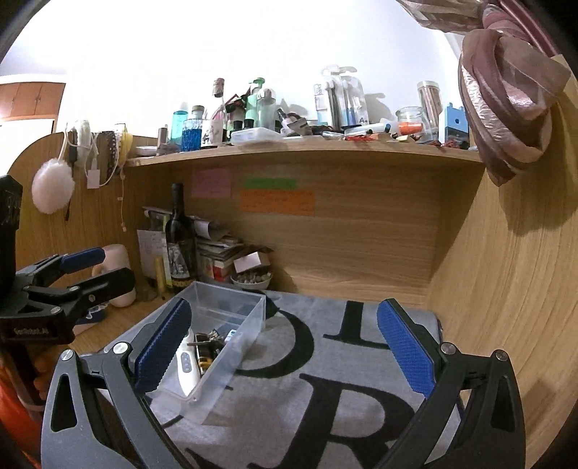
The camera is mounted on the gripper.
- Compared with point x=400, y=261, is point x=255, y=415 closer to the camera?
1. Yes
2. No
- 1.
- Guess how far point x=345, y=84 is from the lens.
1. 22 cm
2. 40 cm
- 2.
- What's the distance from my viewpoint to point x=142, y=232?
1. 306 cm
2. 53 cm
3. 95 cm
4. 171 cm
- 2.
